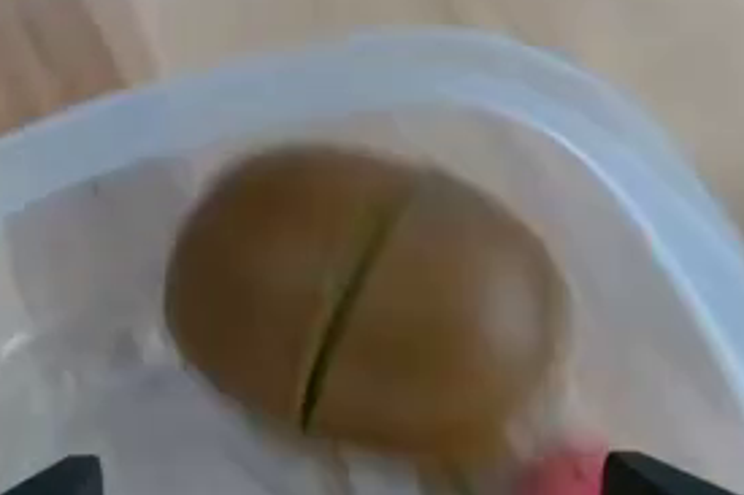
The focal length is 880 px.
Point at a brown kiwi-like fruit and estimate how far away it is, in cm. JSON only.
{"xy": [366, 296], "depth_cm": 13.4}
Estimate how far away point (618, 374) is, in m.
0.17
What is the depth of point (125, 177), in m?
0.19
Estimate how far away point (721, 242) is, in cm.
17.9
